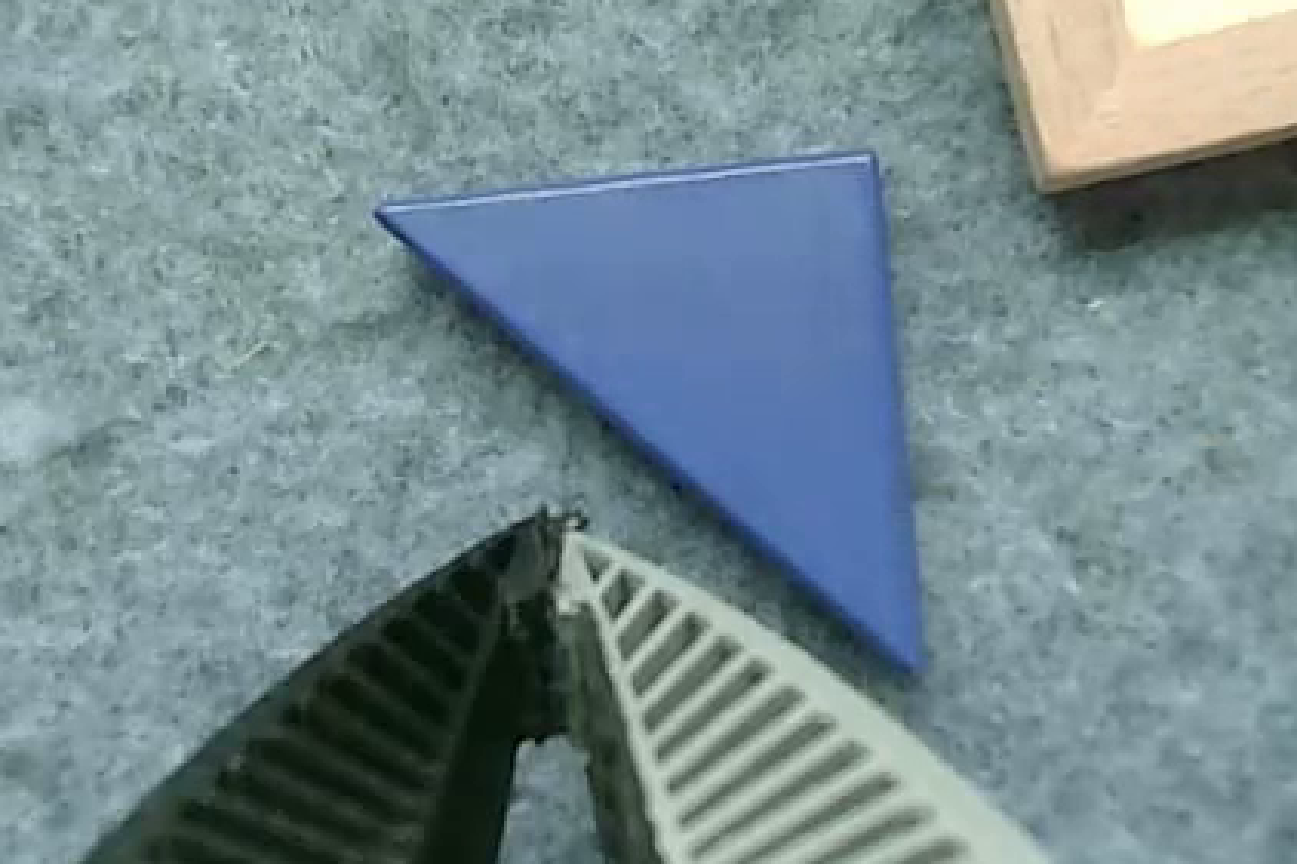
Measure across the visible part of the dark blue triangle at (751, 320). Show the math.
Real span: about 3.2 cm
Edges: (642, 448), (878, 172)
Span in the image = sqrt((878 - 642)^2 + (448 - 172)^2) = 363 px
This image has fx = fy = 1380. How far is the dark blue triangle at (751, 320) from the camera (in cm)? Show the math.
Distance = focal length * real span / span in the image = 1380 * 3.2 / 363 = 12.2 cm
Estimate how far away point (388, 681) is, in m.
0.104
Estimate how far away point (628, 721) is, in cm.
9.7
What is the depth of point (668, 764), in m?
0.093
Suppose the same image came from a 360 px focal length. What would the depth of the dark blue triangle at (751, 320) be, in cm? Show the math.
Distance = focal length * real span / span in the image = 360 * 3.2 / 363 = 3.2 cm
